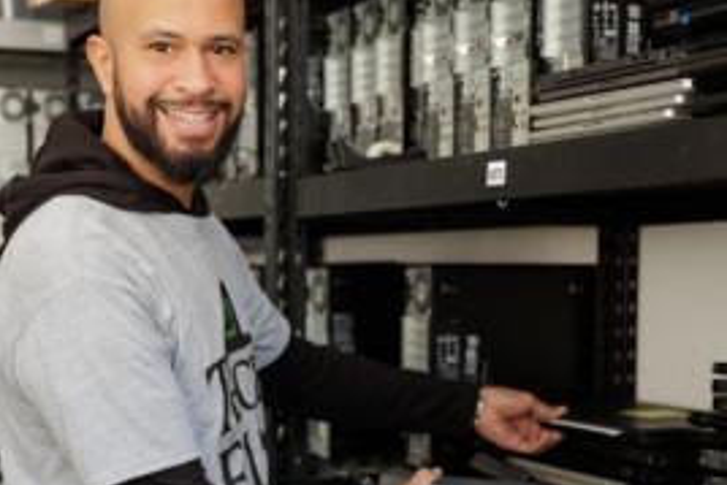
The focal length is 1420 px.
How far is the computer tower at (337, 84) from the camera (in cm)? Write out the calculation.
Edge pixels: (337, 10), (337, 160)
Actual size ≈ 25.0 cm
Size in pixels = 160 - 10 = 150 px
Distance from the camera = focal length * actual size / size in pixels = 1420 * 25.0 / 150 = 236.7 cm
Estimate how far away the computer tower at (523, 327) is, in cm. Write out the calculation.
Edge pixels: (432, 335), (595, 335)
Actual size ≈ 25.7 cm
Size in pixels = 595 - 432 = 163 px
Distance from the camera = focal length * actual size / size in pixels = 1420 * 25.7 / 163 = 223.9 cm
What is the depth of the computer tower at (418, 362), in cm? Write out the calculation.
Edge pixels: (416, 266), (415, 465)
Actual size ≈ 31.9 cm
Size in pixels = sqrt((416 - 415)^2 + (465 - 266)^2) = 199 px
Distance from the camera = focal length * actual size / size in pixels = 1420 * 31.9 / 199 = 227.6 cm
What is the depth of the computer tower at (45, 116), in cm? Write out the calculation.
Edge pixels: (34, 90), (33, 156)
Actual size ≈ 15.9 cm
Size in pixels = sqrt((34 - 33)^2 + (156 - 90)^2) = 66 px
Distance from the camera = focal length * actual size / size in pixels = 1420 * 15.9 / 66 = 342.1 cm
